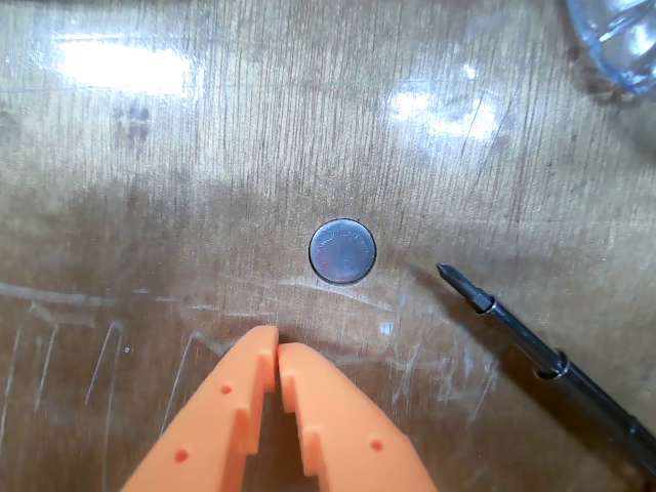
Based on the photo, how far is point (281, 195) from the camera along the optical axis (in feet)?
0.516

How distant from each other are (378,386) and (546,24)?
0.234ft

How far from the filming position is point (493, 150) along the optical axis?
15.8 cm

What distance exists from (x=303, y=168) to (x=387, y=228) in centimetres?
1.8

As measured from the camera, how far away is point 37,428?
0.526 feet

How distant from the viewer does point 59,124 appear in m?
0.155

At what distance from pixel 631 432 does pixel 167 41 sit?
10.6 cm

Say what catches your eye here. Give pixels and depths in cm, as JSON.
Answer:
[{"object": "dark screwdriver shaft", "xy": [533, 349], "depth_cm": 15.6}, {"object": "round silver metal disc", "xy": [342, 251], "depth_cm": 15.8}]

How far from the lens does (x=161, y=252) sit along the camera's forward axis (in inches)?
6.22

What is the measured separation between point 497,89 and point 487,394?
55mm

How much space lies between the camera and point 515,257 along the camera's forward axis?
6.28 inches

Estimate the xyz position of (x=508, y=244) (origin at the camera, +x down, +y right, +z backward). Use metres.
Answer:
(0.002, 0.032, -0.159)

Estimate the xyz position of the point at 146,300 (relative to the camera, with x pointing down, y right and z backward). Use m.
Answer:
(0.012, -0.033, -0.159)

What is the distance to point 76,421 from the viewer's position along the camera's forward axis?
0.161 metres

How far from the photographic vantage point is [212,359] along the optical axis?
0.161m
